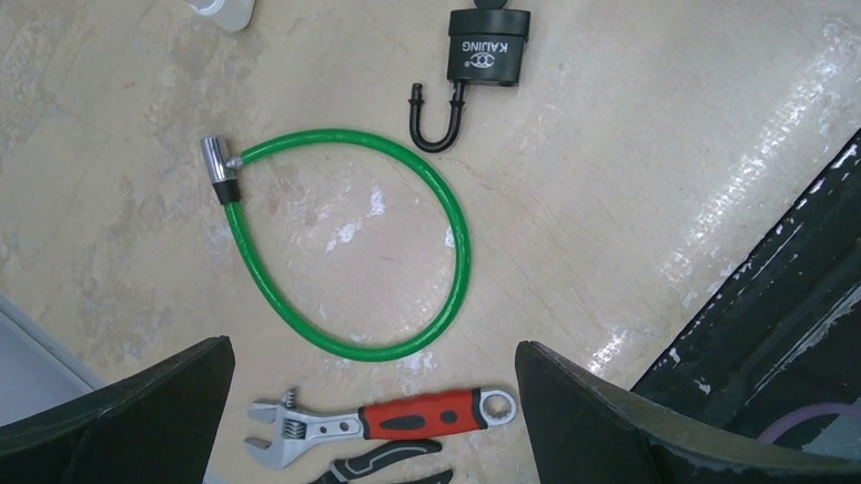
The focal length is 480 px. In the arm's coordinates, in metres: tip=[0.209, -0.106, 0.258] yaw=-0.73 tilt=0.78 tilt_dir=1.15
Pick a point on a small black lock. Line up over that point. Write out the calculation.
Small black lock: pixel (489, 28)
Going straight down, the gripper lands at: (473, 270)
Offset right in the image: about 0.012 m
Offset up in the image: about 0.172 m
Image right, in the arm's axes = (cos(yaw), sin(yaw)) = (cos(-0.73), sin(-0.73)) = (0.745, -0.667)
Image up, in the arm's axes = (-sin(yaw), cos(yaw)) = (0.667, 0.745)
Move = offset right * image right + offset up * image up = 0.012 * (0.745, -0.667) + 0.172 * (0.667, 0.745) = (0.124, 0.120) m
Goal = tip + move = (0.209, -0.106) + (0.124, 0.120) = (0.333, 0.014) m
Distance to move = sqrt(0.124^2 + 0.120^2) = 0.173 m
Lined up already (within 0.02 m)? 0.173 >= 0.02, so no
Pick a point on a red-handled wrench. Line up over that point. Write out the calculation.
Red-handled wrench: pixel (447, 413)
Going straight down, the gripper lands at: (473, 270)
Offset right in the image: about -0.016 m
Offset up in the image: about -0.117 m
Image right, in the arm's axes = (cos(yaw), sin(yaw)) = (cos(-0.73), sin(-0.73)) = (0.745, -0.667)
Image up, in the arm's axes = (-sin(yaw), cos(yaw)) = (0.667, 0.745)
Move = offset right * image right + offset up * image up = -0.016 * (0.745, -0.667) + (-0.117) * (0.667, 0.745) = (-0.090, -0.076) m
Goal = tip + move = (0.209, -0.106) + (-0.090, -0.076) = (0.119, -0.182) m
Distance to move = sqrt((-0.090)^2 + (-0.076)^2) = 0.118 m
Lined up already (within 0.02 m)? 0.118 >= 0.02, so no
